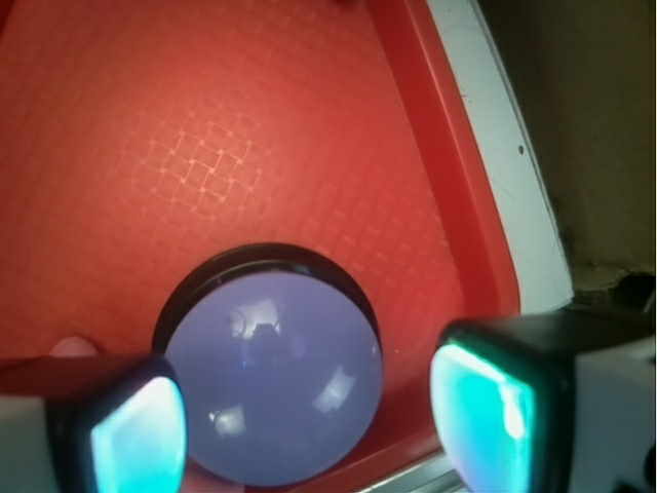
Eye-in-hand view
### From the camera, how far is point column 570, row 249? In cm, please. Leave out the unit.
16.4

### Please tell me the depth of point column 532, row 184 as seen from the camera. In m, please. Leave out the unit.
0.159

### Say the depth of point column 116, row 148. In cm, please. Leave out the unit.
12.4

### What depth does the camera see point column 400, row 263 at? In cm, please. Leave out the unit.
14.5

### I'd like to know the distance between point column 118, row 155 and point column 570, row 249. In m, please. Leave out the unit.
0.211

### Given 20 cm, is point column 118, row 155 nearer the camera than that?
Yes

